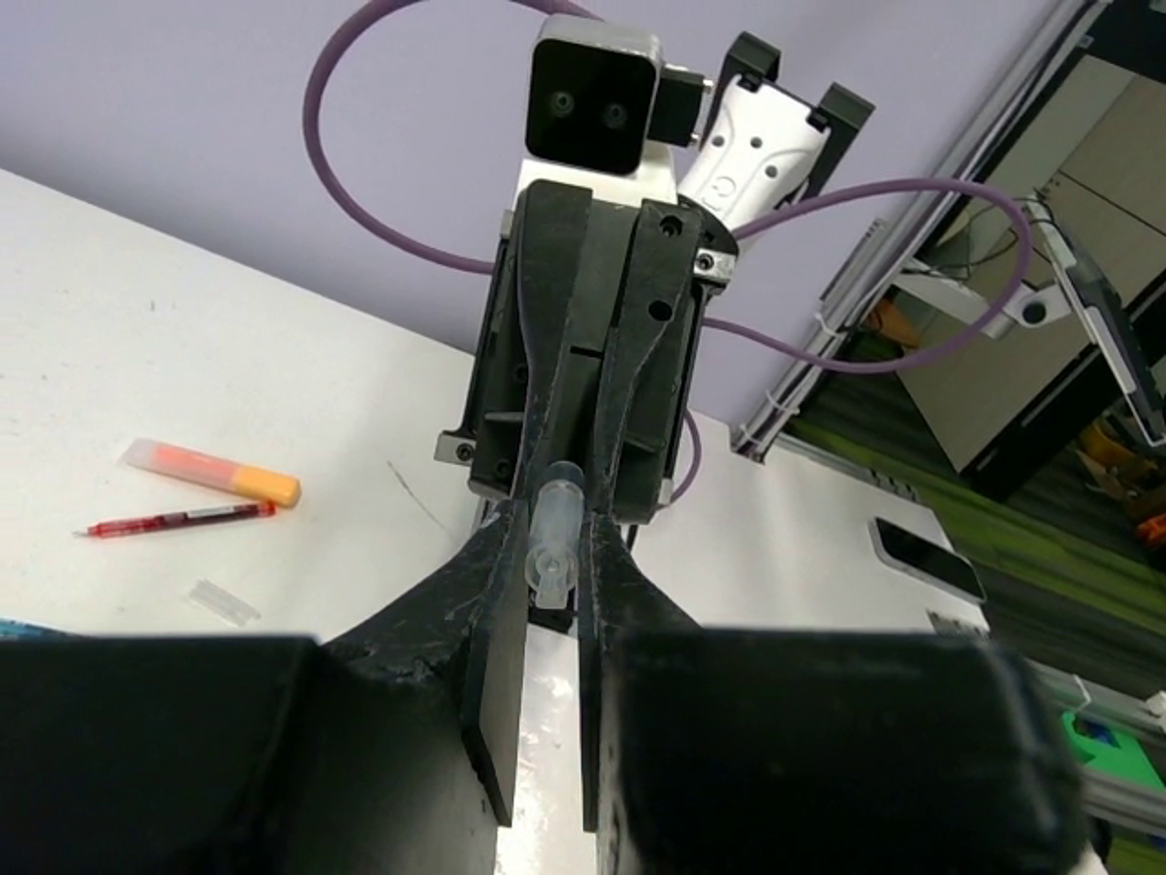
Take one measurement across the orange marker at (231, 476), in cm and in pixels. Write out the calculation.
Physical size ≈ 12.5 cm
Edges: (128, 450), (299, 494)
Size in pixels = √((299 − 128)² + (494 − 450)²) = 177 px
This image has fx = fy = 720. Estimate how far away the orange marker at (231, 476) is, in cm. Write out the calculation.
Distance from the camera = focal length × physical size ÷ size in pixels = 720 × 12.5 ÷ 177 = 50.8 cm
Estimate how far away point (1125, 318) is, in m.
0.572
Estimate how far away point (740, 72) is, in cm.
41.9
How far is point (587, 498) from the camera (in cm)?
15.8
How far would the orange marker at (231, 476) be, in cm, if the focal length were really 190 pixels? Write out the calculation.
Distance from the camera = focal length × physical size ÷ size in pixels = 190 × 12.5 ÷ 177 = 13.4 cm
